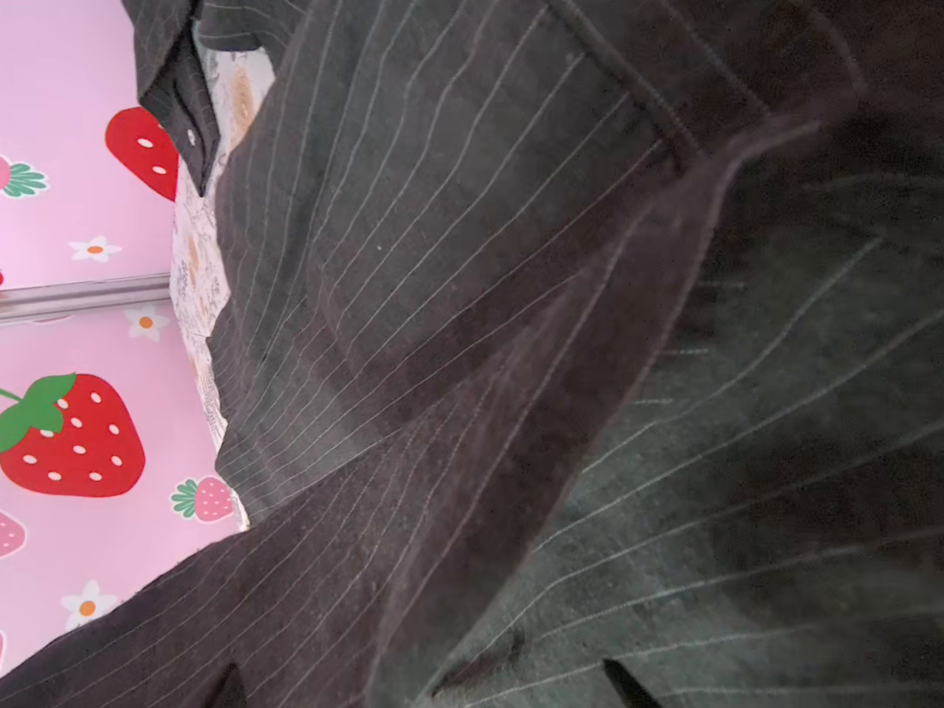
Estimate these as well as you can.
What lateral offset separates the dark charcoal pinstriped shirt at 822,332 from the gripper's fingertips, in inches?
right: 2.6
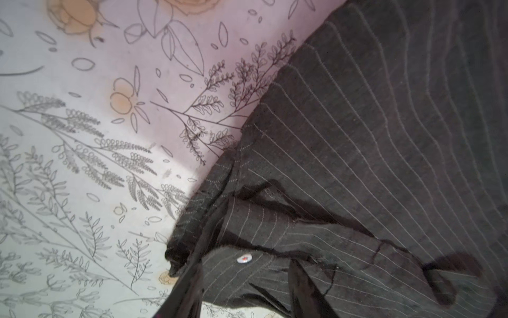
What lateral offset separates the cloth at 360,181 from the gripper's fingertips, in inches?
right: 3.5
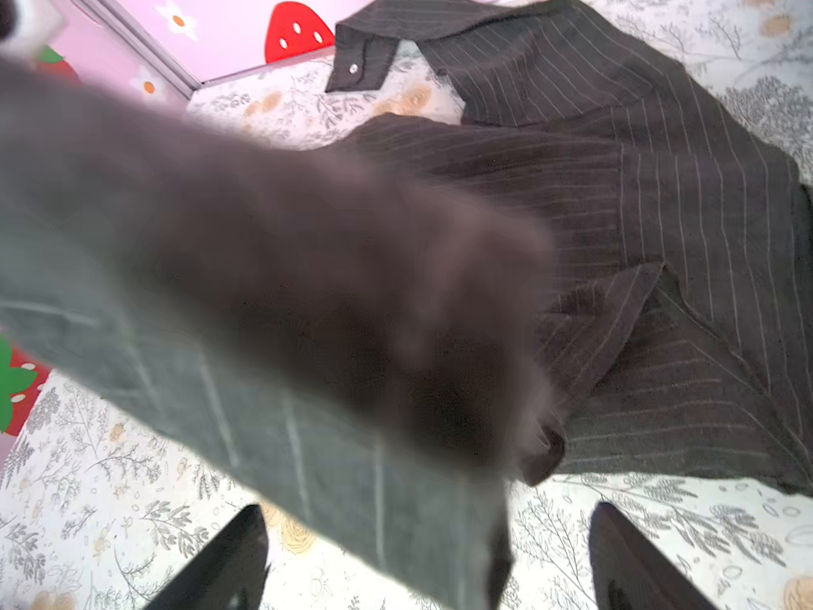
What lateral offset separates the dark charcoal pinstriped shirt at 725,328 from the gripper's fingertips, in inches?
right: 7.0
